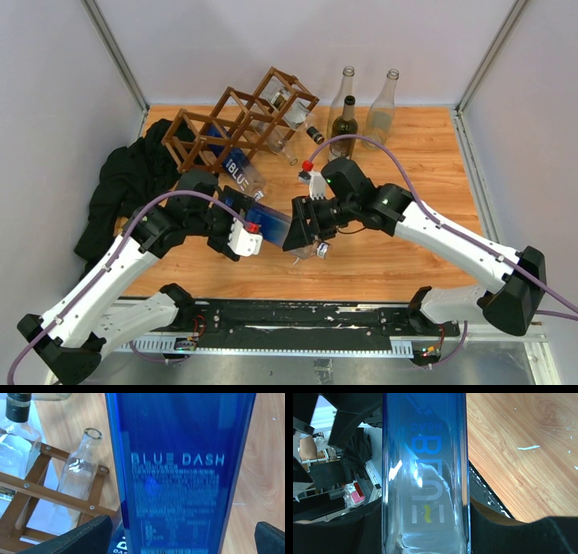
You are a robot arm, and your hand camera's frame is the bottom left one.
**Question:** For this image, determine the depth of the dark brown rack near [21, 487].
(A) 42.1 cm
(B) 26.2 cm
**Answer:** A

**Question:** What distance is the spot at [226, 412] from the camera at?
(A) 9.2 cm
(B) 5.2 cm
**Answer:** A

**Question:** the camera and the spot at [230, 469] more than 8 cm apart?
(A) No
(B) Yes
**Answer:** B

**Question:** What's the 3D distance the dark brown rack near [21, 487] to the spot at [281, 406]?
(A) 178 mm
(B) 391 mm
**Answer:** B

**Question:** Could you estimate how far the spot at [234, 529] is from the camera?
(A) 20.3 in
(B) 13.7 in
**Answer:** B

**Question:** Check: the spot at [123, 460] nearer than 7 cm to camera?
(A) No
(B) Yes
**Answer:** A

